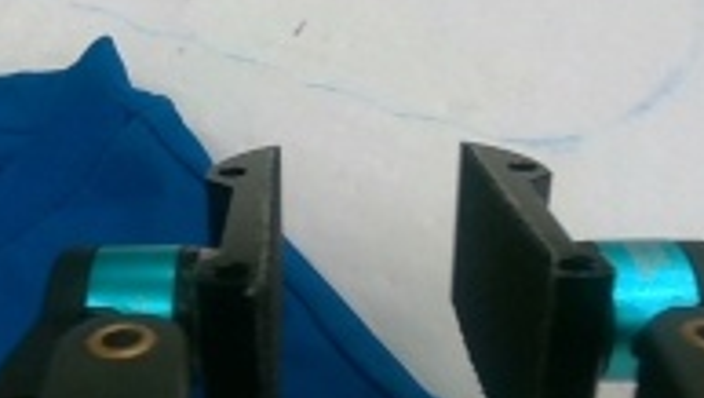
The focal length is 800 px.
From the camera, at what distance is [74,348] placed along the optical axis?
68mm

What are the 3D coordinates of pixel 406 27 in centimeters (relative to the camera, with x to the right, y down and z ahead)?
(1.1, -3.6, 17.0)

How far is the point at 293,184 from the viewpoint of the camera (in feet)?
0.490

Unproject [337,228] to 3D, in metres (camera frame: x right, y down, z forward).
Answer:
(-0.003, 0.005, 0.144)

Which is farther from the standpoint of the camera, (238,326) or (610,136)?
(610,136)

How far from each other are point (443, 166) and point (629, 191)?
1.30 inches

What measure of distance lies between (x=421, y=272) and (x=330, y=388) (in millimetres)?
28

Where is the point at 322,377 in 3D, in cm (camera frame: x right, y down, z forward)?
(-0.5, 2.8, 12.2)

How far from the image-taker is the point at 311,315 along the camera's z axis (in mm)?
130

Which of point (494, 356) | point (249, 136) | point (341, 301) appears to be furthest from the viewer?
point (249, 136)

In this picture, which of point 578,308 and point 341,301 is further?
point 341,301

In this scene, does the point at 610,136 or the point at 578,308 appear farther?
the point at 610,136

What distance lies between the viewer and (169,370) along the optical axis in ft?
0.215

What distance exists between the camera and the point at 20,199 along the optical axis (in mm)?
140

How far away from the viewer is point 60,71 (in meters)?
0.160

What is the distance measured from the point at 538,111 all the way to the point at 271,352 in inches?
3.66

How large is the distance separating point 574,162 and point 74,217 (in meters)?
0.091

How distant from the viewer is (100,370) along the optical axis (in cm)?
6.5

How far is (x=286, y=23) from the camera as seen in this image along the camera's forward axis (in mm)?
173

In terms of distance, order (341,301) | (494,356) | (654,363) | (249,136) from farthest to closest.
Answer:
1. (249,136)
2. (341,301)
3. (494,356)
4. (654,363)

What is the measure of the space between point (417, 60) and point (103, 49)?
0.206ft

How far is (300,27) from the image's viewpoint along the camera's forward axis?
0.172 metres

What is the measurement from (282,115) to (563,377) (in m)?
0.093
